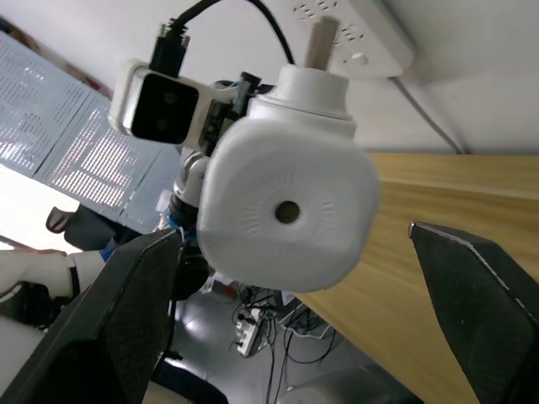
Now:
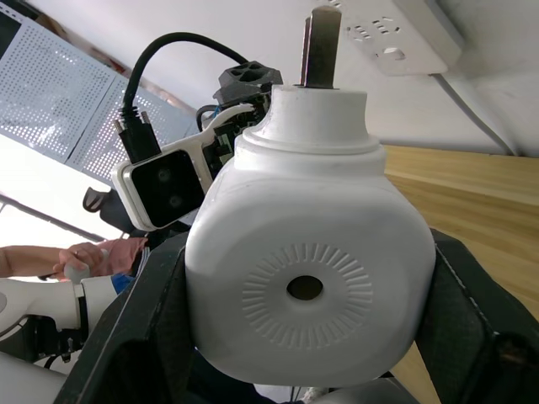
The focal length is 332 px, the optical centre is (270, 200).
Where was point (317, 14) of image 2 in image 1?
moved
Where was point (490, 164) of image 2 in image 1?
[444, 162]
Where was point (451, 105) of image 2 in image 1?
[409, 109]
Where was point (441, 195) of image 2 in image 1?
[404, 192]
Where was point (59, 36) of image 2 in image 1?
[32, 51]
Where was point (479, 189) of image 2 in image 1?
[436, 184]
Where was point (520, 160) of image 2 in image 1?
[468, 157]
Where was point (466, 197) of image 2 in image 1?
[425, 191]
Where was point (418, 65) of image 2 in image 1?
[379, 69]
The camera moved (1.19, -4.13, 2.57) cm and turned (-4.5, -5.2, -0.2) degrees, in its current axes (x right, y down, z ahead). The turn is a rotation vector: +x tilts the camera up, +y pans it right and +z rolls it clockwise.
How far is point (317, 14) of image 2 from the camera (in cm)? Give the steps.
Same point in image 1: it moved, so can't triangulate
Estimated depth ≈ 7.3 cm
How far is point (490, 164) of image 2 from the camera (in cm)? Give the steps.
Same point in image 1: (444, 162)
Lens distortion: small
Corrected for the turn = (444, 162) rotated by (4.5, 5.2, 0.2) degrees = (487, 133)
Disparity in y = 133 − 164 = -31 px
Pixels from centre = 133 − 200 = -67 px
Depth = (focal length × move down − pixels from centre × move ahead) / disparity = (332 × (-4.13) − (-67) × 2.57) / (-31) = (-1371.16 − (-172.19)) / (-31) = -1198.97 / (-31) = 38.7 cm
